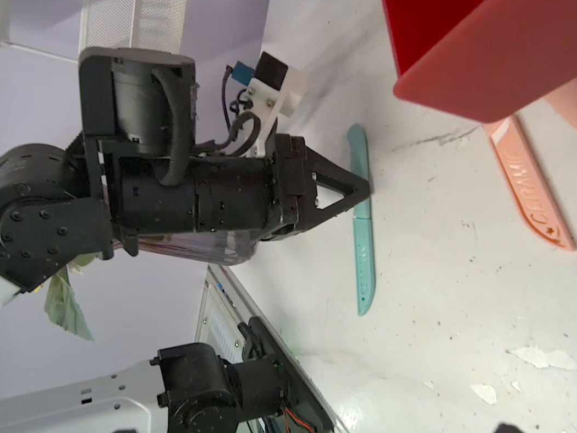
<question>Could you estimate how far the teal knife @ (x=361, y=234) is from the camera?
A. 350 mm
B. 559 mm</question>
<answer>A.</answer>
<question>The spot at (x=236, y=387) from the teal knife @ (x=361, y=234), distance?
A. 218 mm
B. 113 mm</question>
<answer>A.</answer>
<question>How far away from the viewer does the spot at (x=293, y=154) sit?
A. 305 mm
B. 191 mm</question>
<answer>A.</answer>
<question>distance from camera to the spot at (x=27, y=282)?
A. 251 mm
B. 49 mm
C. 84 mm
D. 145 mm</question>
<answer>A.</answer>
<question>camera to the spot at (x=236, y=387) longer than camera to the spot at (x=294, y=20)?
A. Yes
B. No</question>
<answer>B.</answer>
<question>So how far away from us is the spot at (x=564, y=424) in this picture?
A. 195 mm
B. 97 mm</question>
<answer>A.</answer>
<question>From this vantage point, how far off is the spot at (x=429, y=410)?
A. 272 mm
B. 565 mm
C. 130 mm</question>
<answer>A.</answer>
